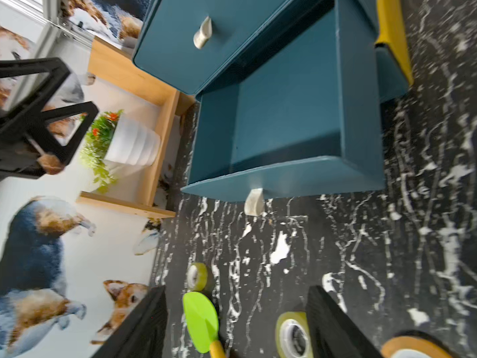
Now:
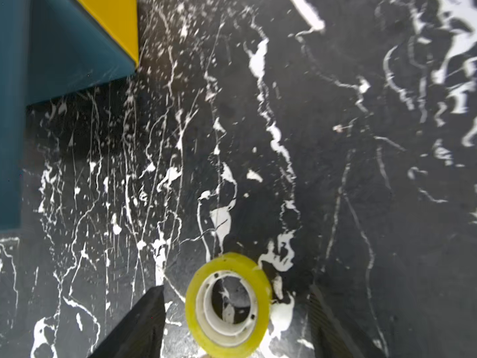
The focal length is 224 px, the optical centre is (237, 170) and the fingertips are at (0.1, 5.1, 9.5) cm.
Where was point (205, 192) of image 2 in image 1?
out of view
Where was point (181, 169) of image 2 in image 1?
[473, 166]
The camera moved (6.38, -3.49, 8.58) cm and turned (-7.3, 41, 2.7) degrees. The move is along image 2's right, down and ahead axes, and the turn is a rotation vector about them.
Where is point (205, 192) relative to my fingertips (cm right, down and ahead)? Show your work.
Same point in image 1: out of view, so can't triangulate
Depth ≈ 15.4 cm
Right of the camera = (x − centre x) × depth / focal length = (205 − 237) × 15.4 / 224 = -2.2 cm
Down from the camera = (y − centre y) × depth / focal length = (192 − 170) × 15.4 / 224 = 1.5 cm
Offset = (right, down, depth) − fingertips = (-2.2, 1.5, 15.4) − (0.1, 5.1, 9.5) = (-2.3, -3.6, 5.9) cm
Would the fingertips close on that exact spot? no
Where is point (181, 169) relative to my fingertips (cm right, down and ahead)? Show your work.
Same point in image 1: (473, 166)
Lens distortion: small
Without the rotation = (473, 166) rotated by (7.3, -41, -2.7) degrees = (259, 137)
Parallax in x = 259 − 181 = 78 px
Pixels from centre = 259 − 237 = 22 px
Depth = (focal length × move right − pixels from centre × move ahead) / parallax = (224 × 6.38 − 22 × 8.58) / 78 = (1429.12 − 188.76) / 78 = 1240.36 / 78 = 15.9 cm
Right of the camera = (x − centre x) × depth / focal length = (181 − 237) × 15.9 / 224 = -4.0 cm
Down from the camera = (y − centre y) × depth / focal length = (169 − 170) × 15.9 / 224 = -0.1 cm
Offset = (right, down, depth) − fingertips = (-4.0, -0.1, 15.9) − (0.1, 5.1, 9.5) = (-4.1, -5.2, 6.4) cm
Would the fingertips close on that exact spot? no
